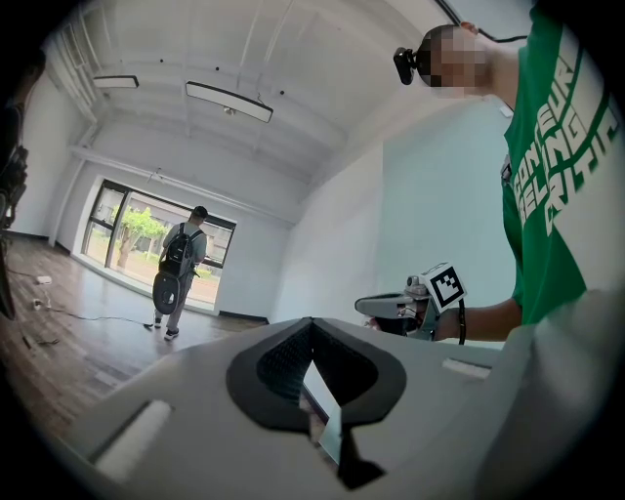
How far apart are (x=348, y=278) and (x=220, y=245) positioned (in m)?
2.537

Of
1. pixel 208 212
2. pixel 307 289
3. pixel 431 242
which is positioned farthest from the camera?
pixel 208 212

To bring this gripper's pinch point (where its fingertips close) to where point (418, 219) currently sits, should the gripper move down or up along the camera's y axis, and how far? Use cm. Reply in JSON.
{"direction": "up", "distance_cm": 22.0}

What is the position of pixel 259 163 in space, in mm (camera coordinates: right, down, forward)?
(-1104, -1717, 2722)

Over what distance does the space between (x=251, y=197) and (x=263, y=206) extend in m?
0.299

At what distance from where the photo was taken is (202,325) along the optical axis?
1.792m

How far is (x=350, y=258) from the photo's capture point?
1242 mm

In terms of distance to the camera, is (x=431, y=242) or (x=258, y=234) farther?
(x=258, y=234)

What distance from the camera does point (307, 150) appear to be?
2.551 metres

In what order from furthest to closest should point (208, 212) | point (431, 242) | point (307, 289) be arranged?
1. point (208, 212)
2. point (307, 289)
3. point (431, 242)

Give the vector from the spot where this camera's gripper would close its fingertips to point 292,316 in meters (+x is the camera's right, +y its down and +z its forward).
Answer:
(-0.276, 0.884, 1.727)

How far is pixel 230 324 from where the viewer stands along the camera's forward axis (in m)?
2.166

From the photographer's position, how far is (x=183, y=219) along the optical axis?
2.281 meters

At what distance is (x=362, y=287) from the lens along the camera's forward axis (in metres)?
1.025

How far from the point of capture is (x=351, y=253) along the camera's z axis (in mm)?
1247

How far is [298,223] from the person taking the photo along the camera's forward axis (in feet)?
9.085

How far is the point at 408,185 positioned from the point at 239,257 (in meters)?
2.747

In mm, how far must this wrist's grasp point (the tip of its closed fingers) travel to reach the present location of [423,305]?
224

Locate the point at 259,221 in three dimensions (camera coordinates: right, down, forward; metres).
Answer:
(-1.060, -0.502, 2.809)

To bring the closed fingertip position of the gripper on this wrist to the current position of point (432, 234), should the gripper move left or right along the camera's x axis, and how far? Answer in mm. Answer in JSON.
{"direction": "right", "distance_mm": 651}

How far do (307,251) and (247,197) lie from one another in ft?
5.342

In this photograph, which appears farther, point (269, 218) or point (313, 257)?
point (269, 218)

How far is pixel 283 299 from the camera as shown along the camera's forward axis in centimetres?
226.6

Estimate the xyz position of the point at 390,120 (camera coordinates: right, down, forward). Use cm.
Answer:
(88.9, -144.9, 127.2)

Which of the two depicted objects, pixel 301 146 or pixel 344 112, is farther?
pixel 301 146

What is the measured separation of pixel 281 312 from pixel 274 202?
79.83 inches

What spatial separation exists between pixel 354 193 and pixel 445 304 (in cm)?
144.1
